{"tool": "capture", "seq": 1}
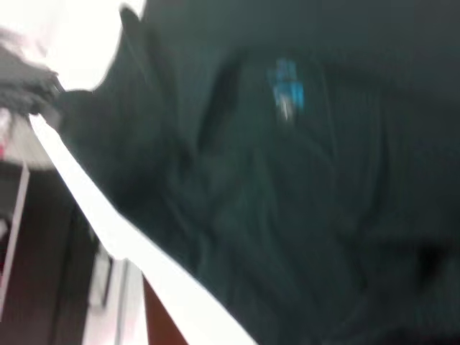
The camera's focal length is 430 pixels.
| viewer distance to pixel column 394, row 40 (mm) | 285 |
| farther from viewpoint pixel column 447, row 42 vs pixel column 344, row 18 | pixel column 344, row 18 |
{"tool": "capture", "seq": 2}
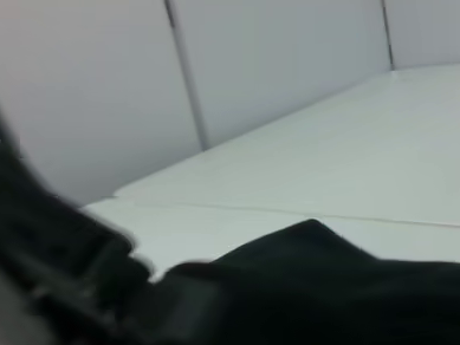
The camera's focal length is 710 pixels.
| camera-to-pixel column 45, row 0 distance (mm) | 894 |
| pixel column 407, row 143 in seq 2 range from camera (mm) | 768 |
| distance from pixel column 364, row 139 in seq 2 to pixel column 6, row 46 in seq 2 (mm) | 439 |
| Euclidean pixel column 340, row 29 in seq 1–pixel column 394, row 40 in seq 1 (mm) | 47 |
